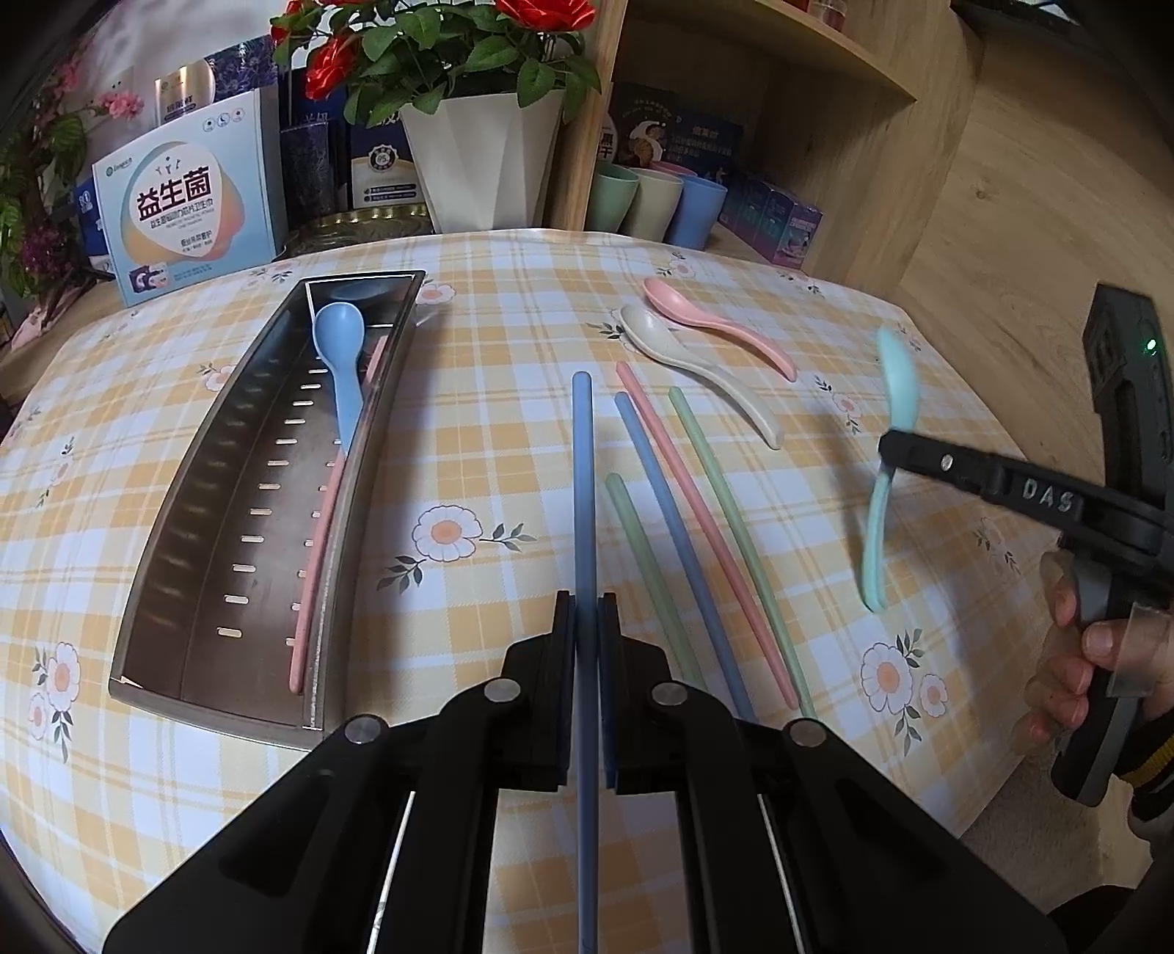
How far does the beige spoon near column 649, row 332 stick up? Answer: I'd say 1.9 cm.
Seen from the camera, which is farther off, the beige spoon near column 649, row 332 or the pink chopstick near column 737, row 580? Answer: The beige spoon is further.
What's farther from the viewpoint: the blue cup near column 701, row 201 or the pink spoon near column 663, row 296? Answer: It's the blue cup.
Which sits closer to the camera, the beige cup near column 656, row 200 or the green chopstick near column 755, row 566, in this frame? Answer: the green chopstick
